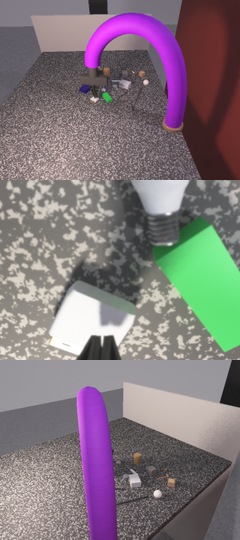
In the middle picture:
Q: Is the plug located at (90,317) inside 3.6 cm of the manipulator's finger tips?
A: yes
